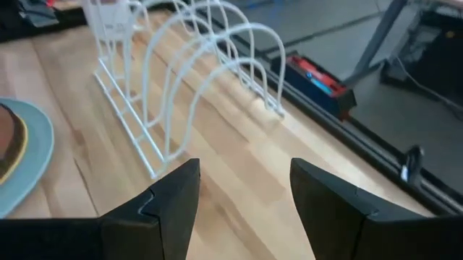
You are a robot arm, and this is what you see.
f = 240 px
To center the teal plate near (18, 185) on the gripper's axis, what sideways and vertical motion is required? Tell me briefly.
That's 27.1 cm to the left and 11.1 cm down.
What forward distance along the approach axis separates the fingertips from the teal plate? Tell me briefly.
Estimated 14.8 cm.
